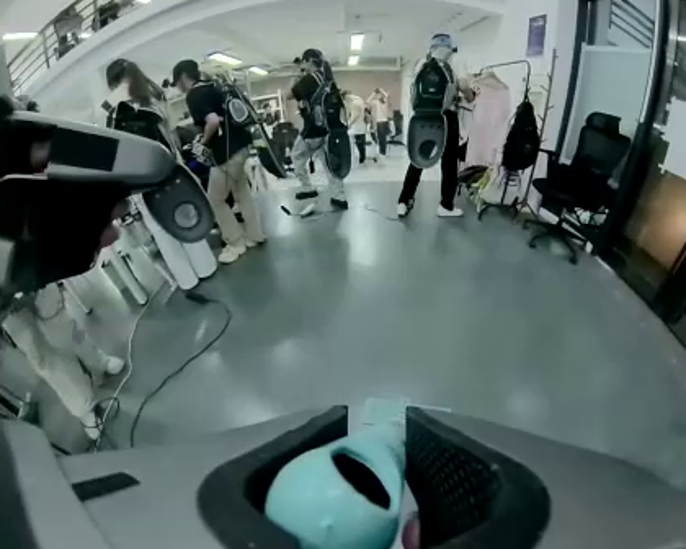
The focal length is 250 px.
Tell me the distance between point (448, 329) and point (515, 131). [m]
The distance is about 1.77m.
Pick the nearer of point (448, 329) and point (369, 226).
Point (448, 329) is closer.
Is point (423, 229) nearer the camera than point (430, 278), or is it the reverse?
That would be point (430, 278).
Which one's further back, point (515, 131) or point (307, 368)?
That would be point (515, 131).
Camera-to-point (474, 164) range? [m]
That's 2.27m.
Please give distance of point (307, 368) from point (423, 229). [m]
Roughly 1.50m.
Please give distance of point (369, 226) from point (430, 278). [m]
About 0.85m.
